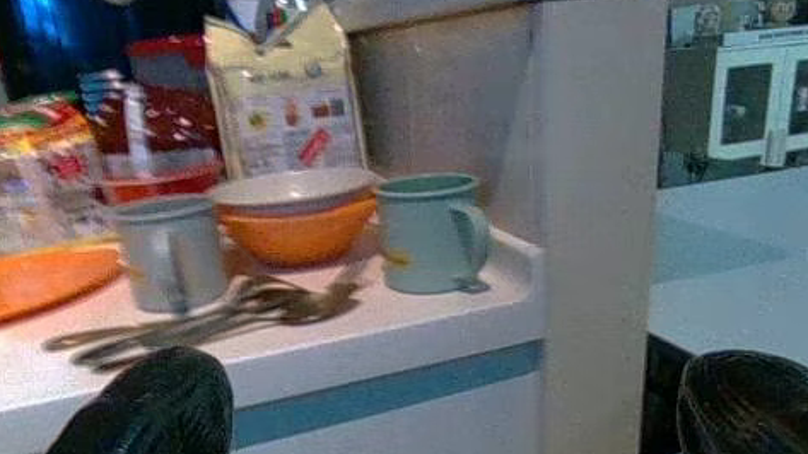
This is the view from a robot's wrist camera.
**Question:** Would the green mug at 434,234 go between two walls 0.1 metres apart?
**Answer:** yes

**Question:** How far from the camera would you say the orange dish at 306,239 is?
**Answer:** 59.5 centimetres

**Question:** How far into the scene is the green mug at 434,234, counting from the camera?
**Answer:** 52.5 centimetres

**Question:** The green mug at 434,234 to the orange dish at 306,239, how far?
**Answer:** 12.8 centimetres

